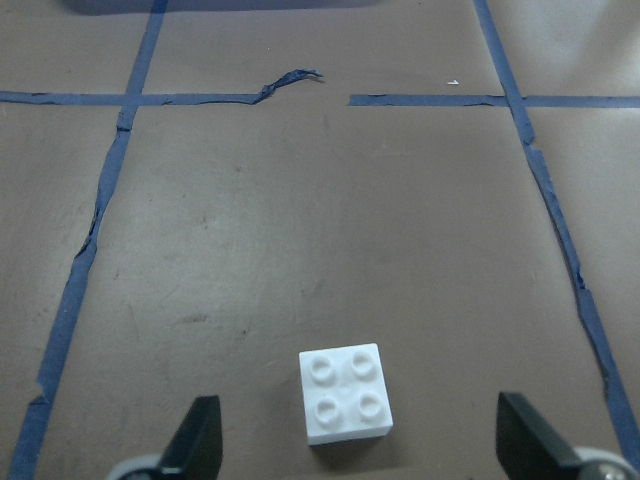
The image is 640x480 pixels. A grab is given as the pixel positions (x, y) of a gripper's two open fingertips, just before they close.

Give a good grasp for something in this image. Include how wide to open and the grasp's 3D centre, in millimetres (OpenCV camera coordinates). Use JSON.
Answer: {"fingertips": [[274, 407], [407, 388]], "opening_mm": 54, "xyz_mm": [8, 64, 187]}

